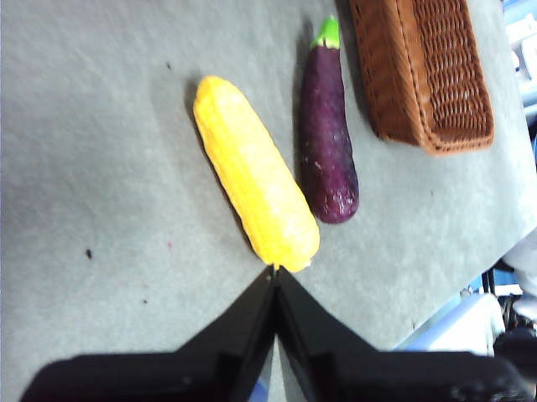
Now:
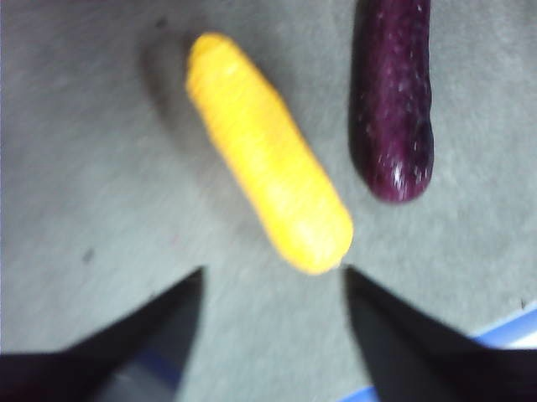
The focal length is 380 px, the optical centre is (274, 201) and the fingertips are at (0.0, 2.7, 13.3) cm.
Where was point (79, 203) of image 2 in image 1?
[86, 200]
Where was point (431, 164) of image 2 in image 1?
[357, 194]
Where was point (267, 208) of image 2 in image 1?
[262, 208]
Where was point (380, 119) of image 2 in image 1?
[325, 157]
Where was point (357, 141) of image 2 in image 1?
[304, 177]
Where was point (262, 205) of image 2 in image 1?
[256, 208]
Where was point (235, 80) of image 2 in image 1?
[240, 107]
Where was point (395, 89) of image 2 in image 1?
[332, 138]
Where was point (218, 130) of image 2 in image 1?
[226, 143]
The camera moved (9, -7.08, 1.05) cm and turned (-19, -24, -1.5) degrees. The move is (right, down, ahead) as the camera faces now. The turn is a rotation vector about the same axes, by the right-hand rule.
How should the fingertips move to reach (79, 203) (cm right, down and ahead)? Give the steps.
Match in image 1: (86, 200)
Lens distortion: small
Without the rotation = (86, 200) rotated by (19, 24, 1.5) degrees = (256, 72)
Disparity in x = 256 - 79 = 177 px
Pixels from centre = 256 - 274 = -18 px
Depth = (focal length * move right - pixels from centre * move ahead) / disparity = (380 * 9 - (-18) * 1.05) / 177 = (3420 - (-18.9)) / 177 = 3438.9 / 177 = 19.4 cm
Right of the camera = (x - centre x) * depth / focal length = (79 - 274) * 19.4 / 380 = -10.0 cm
Down from the camera = (y - centre y) * depth / focal length = (203 - 201) * 19.4 / 380 = 0.1 cm
From the fingertips = (right, down, depth) - fingertips = (-10.0, 0.1, 19.4) - (0.0, 2.7, 13.3) = (-10.0, -2.6, 6.1) cm
Between the fingers? no
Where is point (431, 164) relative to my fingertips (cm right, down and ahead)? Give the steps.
Match in image 1: (357, 194)
Lens distortion: small
Without the rotation = (357, 194) rotated by (19, 24, 1.5) degrees = (572, 49)
Disparity in x = 572 - 431 = 141 px
Pixels from centre = 572 - 274 = 298 px
Depth = (focal length * move right - pixels from centre * move ahead) / disparity = (380 * 9 - 298 * 1.05) / 141 = (3420 - 312.9) / 141 = 3107.1 / 141 = 22.0 cm
Right of the camera = (x - centre x) * depth / focal length = (431 - 274) * 22.0 / 380 = 9.1 cm
Down from the camera = (y - centre y) * depth / focal length = (164 - 201) * 22.0 / 380 = -2.1 cm
From the fingertips = (right, down, depth) - fingertips = (9.1, -2.1, 22.0) - (0.0, 2.7, 13.3) = (9.1, -4.8, 8.7) cm
Between the fingers? no
